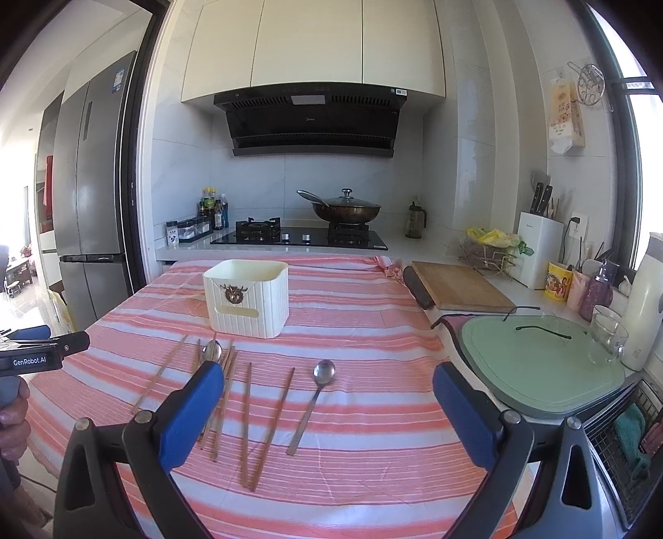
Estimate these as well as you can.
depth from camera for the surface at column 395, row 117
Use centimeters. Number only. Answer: 101.4
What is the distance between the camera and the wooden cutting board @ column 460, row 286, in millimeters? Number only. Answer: 587
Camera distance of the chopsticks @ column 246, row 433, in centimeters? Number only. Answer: 28.1
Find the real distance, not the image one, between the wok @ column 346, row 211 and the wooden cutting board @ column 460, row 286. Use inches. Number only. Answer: 23.1
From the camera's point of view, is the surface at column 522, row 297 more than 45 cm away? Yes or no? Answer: yes
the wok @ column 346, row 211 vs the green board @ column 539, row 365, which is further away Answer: wok
